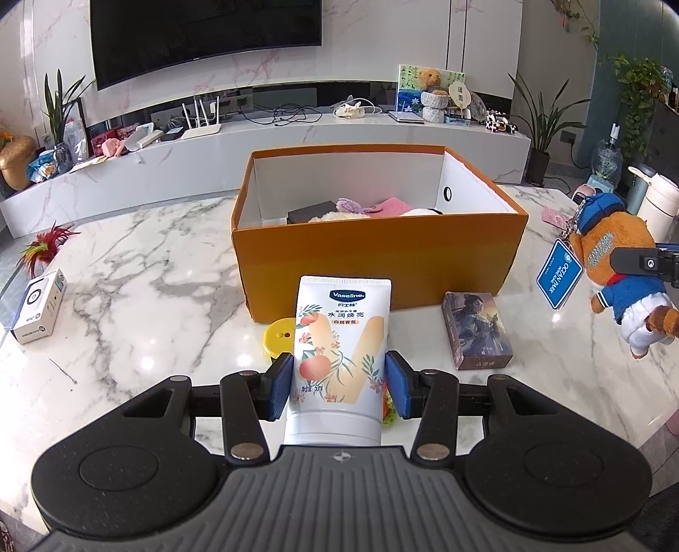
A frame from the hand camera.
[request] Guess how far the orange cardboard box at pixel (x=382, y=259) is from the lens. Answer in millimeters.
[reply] 289 millimeters.
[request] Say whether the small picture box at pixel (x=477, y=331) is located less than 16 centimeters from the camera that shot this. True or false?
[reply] False.
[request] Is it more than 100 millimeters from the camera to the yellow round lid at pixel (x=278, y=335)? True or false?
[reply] True.
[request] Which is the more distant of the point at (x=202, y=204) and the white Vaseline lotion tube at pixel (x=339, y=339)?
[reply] The point at (x=202, y=204).
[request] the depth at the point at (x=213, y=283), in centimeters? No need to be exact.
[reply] 37 centimeters.
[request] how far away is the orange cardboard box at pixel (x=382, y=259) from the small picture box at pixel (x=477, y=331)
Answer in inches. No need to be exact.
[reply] 5 inches.
